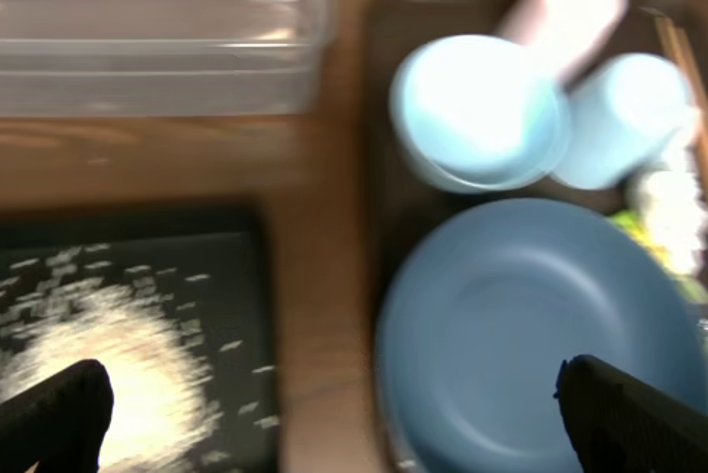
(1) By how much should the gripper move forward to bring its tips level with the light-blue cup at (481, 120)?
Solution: 28.9 centimeters
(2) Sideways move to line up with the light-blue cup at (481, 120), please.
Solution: Right: 11.2 centimeters
